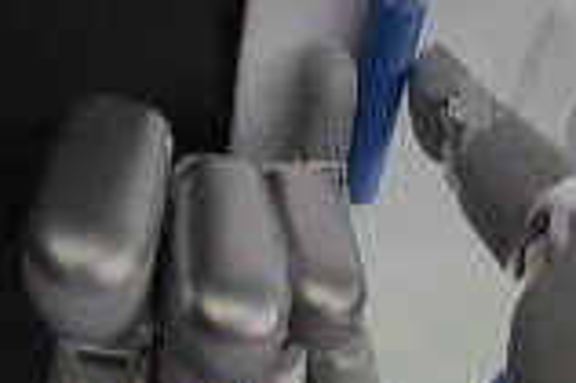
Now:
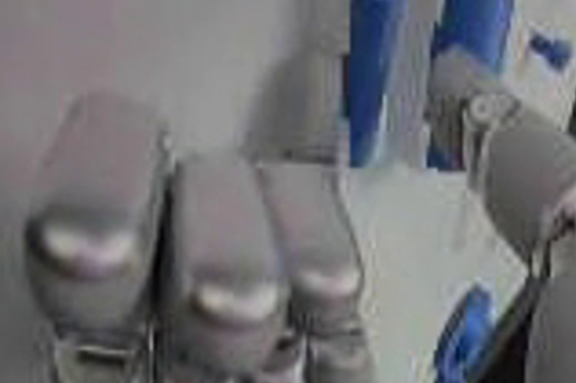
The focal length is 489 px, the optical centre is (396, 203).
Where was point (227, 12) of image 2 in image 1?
[505, 14]
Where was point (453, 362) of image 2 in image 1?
out of view
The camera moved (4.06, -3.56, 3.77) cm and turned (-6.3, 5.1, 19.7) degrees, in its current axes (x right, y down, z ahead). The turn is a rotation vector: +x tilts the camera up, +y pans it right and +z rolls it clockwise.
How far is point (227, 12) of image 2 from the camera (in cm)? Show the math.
In image 1: (505, 14)
Lens distortion: too large to triangulate
Depth ~ 10.8 cm
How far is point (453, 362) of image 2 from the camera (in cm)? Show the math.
In image 1: out of view, so can't triangulate
Depth ~ 35.3 cm
